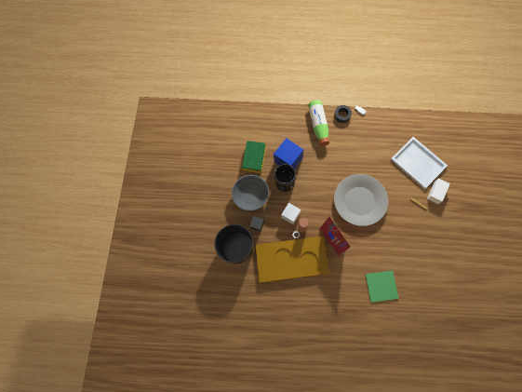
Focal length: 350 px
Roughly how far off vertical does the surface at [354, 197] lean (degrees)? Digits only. 90
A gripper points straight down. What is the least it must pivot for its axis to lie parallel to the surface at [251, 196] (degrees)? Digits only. 90
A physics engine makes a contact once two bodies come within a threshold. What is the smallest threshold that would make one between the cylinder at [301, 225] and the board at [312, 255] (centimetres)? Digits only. 2
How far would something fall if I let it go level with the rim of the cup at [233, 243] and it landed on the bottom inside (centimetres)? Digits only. 8
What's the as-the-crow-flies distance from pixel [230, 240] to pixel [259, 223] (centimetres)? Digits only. 10
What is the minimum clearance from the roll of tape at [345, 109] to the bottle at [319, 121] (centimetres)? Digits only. 3
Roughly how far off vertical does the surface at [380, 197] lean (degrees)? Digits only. 63
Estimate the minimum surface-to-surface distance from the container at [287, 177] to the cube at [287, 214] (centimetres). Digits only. 4
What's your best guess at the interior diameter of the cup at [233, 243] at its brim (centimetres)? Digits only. 9
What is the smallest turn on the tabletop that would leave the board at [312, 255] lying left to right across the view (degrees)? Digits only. 6
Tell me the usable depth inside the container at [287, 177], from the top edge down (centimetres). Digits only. 7
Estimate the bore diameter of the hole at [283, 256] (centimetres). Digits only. 4
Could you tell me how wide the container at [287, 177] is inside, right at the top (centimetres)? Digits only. 5
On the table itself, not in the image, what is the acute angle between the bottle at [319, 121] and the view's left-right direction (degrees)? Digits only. 80
